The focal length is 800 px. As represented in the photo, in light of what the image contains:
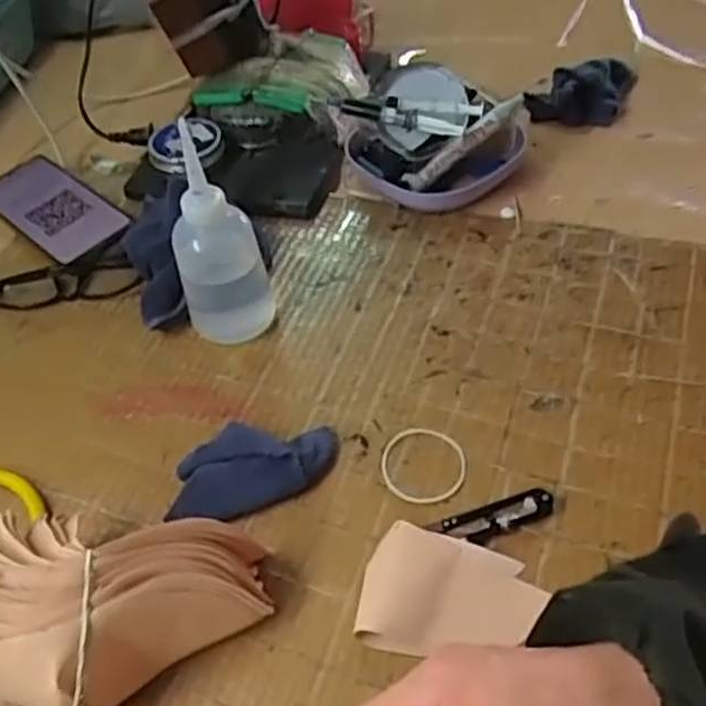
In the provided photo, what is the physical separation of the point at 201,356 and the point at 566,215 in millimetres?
324

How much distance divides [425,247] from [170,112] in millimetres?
341

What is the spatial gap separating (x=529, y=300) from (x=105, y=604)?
37.8 cm

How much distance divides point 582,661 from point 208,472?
281mm

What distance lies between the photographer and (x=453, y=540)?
1.574 ft

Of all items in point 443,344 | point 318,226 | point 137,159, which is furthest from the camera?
point 137,159

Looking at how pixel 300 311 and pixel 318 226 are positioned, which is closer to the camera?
pixel 300 311

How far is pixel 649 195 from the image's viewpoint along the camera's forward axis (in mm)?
680

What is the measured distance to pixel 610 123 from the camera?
76.8 cm

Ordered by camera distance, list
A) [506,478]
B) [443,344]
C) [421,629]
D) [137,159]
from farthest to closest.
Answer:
1. [137,159]
2. [443,344]
3. [506,478]
4. [421,629]

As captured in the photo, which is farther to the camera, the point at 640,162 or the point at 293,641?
the point at 640,162

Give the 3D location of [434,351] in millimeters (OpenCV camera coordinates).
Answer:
(60, -1, 587)

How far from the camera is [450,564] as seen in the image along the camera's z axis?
1.541ft

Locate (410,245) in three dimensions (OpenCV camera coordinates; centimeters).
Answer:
(4.7, -8.9, 66.4)

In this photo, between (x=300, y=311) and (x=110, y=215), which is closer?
(x=300, y=311)

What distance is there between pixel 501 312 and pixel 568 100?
267 millimetres

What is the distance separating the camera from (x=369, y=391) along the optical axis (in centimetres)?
56.9

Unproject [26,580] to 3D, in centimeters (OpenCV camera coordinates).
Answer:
(-16.7, 11.6, 40.3)

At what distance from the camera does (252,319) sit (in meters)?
0.612

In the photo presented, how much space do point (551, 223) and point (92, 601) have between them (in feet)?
1.526

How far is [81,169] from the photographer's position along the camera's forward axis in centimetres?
77.5

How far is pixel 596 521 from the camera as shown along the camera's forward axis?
19.17 inches

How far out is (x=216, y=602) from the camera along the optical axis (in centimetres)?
42.9
